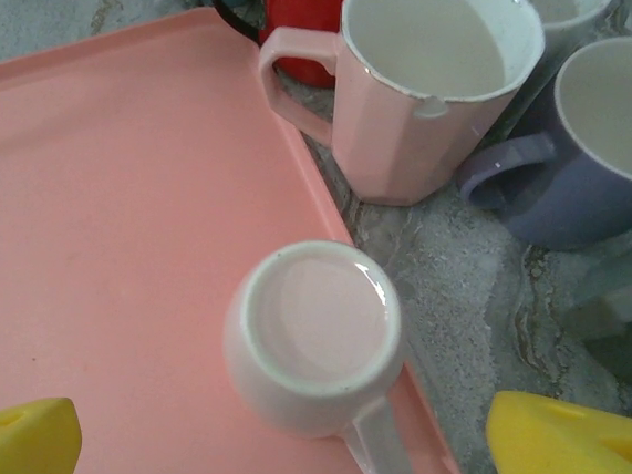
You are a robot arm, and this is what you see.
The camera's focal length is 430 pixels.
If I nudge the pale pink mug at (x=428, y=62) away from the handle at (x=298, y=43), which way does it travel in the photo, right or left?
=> Right.
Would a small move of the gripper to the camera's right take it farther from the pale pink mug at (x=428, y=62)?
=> No.
